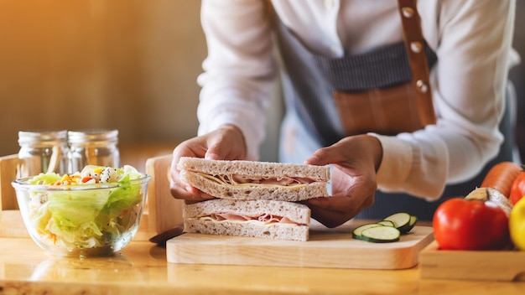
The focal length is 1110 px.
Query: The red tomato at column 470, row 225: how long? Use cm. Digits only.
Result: 7.6
